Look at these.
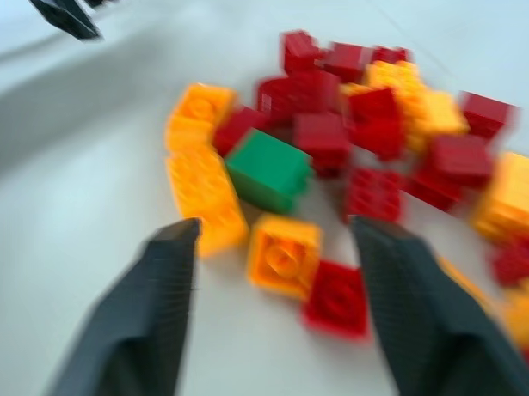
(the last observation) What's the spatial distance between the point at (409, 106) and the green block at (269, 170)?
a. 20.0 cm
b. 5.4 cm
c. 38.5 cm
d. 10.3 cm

d. 10.3 cm

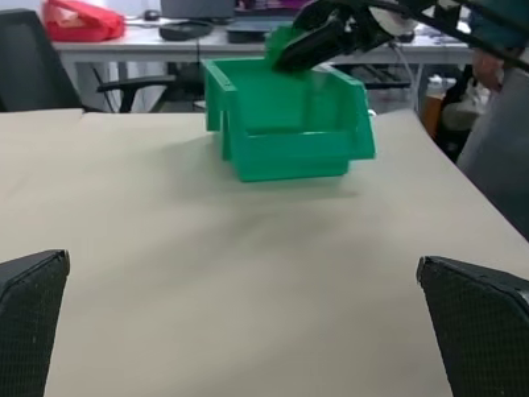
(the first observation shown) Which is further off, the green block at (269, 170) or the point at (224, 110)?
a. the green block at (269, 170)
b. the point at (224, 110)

b. the point at (224, 110)

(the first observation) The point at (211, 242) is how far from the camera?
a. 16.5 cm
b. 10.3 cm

a. 16.5 cm

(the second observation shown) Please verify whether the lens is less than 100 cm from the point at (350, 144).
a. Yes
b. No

a. Yes

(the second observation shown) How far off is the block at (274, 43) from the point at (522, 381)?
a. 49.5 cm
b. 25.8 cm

a. 49.5 cm

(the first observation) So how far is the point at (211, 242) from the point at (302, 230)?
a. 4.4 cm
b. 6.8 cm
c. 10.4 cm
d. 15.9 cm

a. 4.4 cm

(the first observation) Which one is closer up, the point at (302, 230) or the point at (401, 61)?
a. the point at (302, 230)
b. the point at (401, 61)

a. the point at (302, 230)

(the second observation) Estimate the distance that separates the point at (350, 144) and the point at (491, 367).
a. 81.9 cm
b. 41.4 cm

b. 41.4 cm

